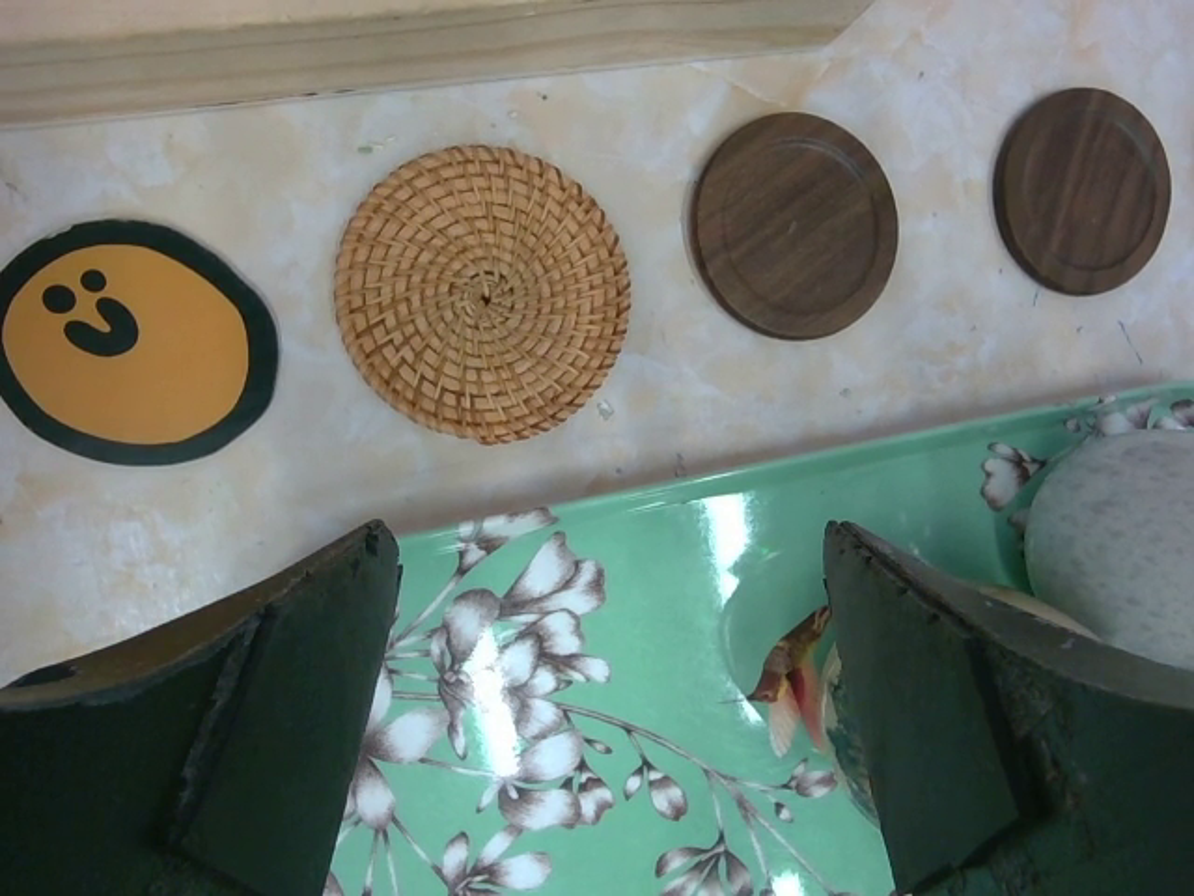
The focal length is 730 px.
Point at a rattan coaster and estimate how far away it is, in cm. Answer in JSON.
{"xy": [482, 280], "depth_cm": 26.6}
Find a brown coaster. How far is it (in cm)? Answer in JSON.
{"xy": [793, 238], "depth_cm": 29.1}
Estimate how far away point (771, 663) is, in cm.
30.0
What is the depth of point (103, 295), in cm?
24.2
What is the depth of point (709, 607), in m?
0.29
